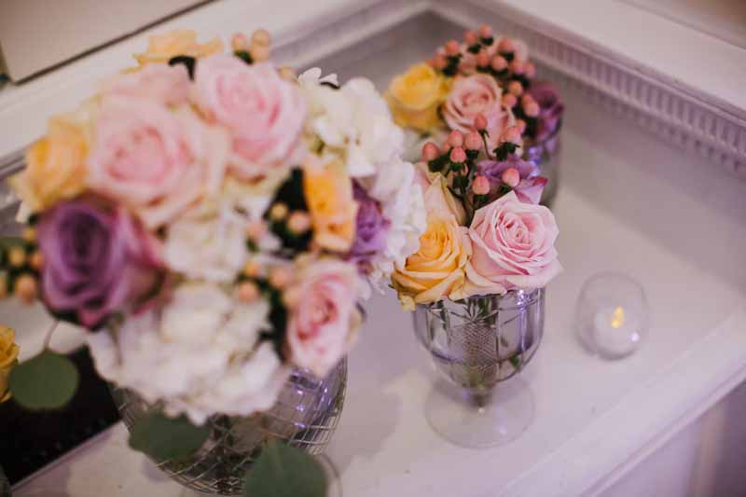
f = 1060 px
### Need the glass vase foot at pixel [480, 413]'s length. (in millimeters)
77 mm

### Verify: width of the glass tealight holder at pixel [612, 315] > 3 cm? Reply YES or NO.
YES

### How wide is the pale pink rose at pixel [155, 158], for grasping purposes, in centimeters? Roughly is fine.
6 cm

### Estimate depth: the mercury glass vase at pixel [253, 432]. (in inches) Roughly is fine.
24 in

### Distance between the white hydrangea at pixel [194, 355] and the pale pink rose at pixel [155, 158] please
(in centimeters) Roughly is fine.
10 cm

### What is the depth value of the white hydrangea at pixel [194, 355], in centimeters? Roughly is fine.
52 cm

